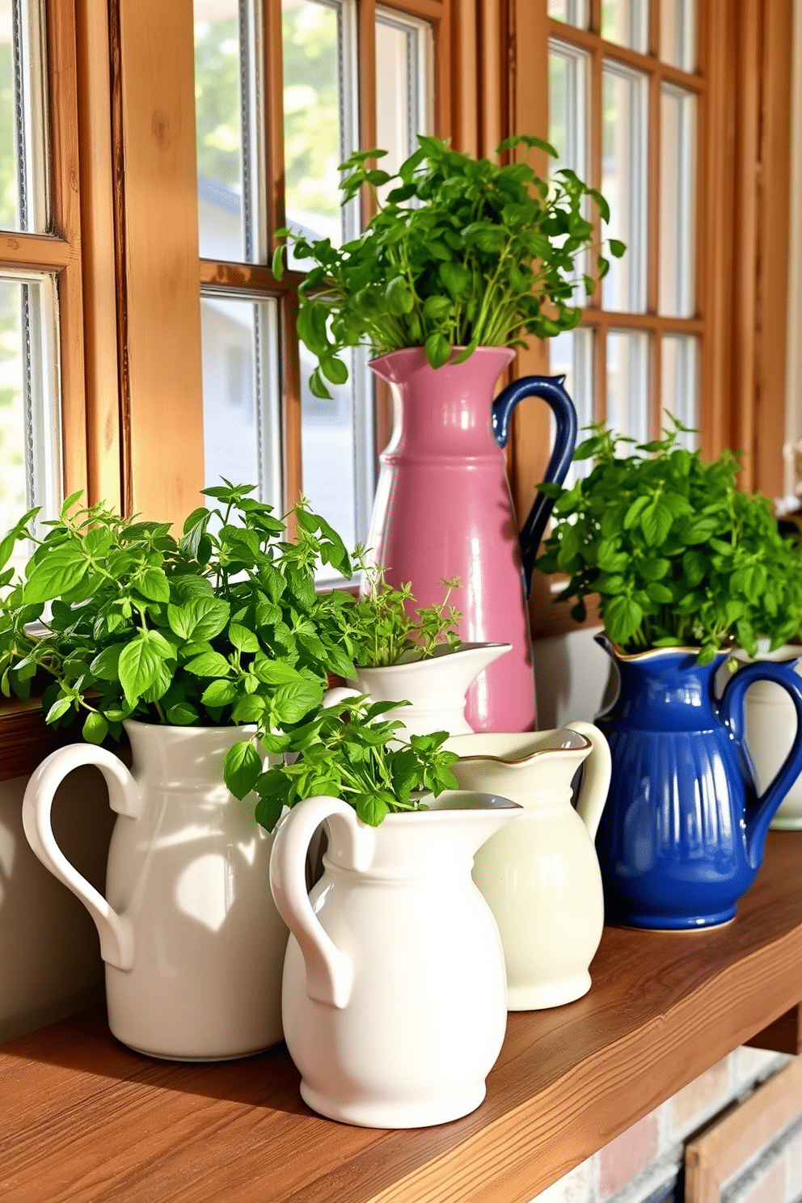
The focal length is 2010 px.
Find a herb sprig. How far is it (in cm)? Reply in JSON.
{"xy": [446, 258], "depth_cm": 146.5}
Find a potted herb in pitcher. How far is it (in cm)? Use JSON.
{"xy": [446, 373], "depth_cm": 149.7}
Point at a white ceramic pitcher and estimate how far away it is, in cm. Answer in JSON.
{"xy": [177, 894], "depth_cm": 124.9}
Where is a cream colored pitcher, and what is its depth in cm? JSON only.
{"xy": [542, 855], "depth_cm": 132.9}
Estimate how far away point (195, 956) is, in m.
1.253
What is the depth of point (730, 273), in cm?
224.6
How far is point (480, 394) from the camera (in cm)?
151.4
